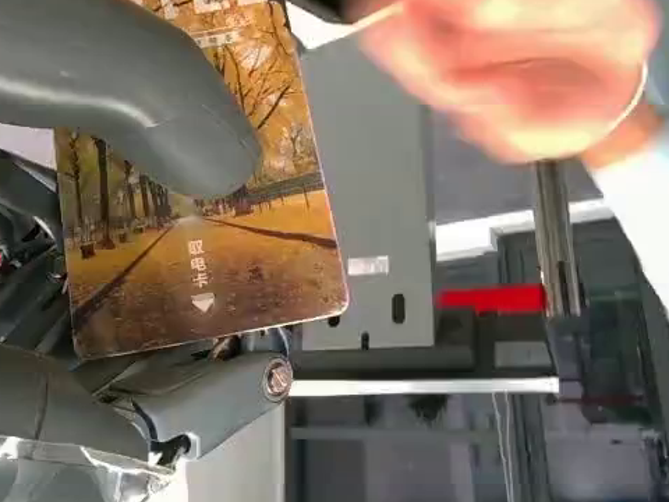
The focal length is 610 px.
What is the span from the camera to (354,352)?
0.92 metres

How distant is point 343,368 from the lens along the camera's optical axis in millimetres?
903

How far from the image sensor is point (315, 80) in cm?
118.4

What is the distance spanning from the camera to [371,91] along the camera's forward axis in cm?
113.7

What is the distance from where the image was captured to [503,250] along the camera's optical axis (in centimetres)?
348.5

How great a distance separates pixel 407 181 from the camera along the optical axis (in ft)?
3.41

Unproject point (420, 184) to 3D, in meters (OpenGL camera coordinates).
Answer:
(0.136, 0.110, -1.030)

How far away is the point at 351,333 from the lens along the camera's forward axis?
3.089 ft

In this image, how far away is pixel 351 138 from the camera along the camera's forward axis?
1.10m

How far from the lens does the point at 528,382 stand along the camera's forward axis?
0.82 metres
